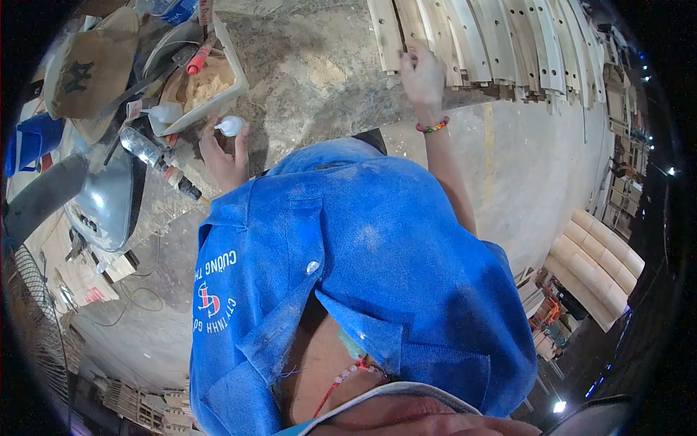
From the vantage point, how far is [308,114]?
0.350 meters

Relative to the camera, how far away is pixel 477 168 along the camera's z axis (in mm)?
1556

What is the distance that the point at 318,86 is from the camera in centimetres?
33.1

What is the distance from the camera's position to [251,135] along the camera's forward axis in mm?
348

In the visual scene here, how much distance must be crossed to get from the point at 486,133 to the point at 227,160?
183.9 cm

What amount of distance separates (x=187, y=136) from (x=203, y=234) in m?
0.255

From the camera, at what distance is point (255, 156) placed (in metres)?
0.363

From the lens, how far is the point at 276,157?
0.369m

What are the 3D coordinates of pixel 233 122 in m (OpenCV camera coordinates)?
(-0.163, -0.152, 0.280)

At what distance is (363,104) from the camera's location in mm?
361

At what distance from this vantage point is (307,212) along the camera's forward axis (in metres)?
0.173

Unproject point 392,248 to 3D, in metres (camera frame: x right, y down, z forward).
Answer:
(0.036, 0.018, 0.156)

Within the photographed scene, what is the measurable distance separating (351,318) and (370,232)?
63mm

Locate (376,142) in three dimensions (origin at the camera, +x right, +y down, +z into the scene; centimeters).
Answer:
(8.0, -19.1, 49.9)

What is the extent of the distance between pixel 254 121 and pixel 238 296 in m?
0.307

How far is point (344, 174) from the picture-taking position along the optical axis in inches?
7.35

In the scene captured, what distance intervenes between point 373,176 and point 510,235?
2637 mm
